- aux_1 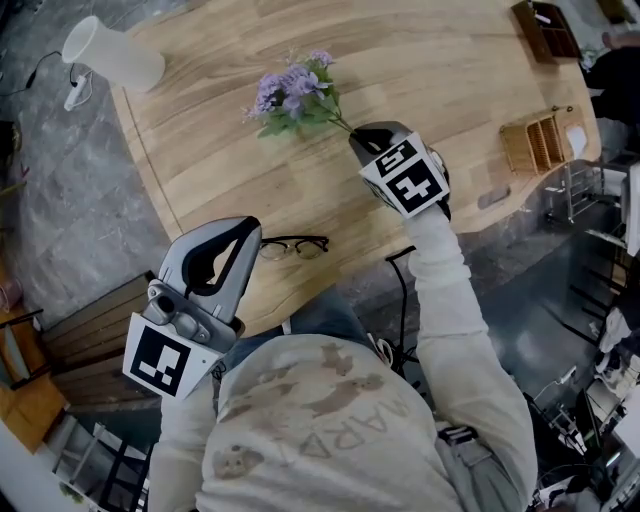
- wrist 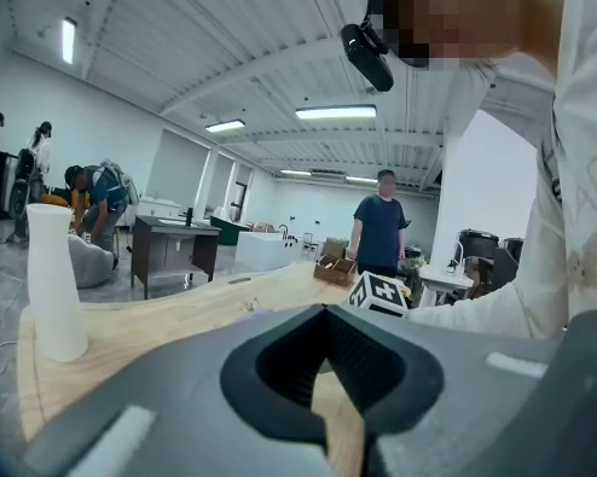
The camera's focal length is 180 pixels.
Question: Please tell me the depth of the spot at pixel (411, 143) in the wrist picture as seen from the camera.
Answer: It's roughly 8.1 feet from the lens.

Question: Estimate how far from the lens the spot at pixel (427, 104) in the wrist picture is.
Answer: Roughly 5.4 feet from the viewpoint.

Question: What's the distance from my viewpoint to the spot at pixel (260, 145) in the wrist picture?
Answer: Depth: 14.6 feet.

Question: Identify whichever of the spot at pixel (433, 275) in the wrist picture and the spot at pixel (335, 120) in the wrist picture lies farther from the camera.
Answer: The spot at pixel (335, 120) in the wrist picture lies farther out.

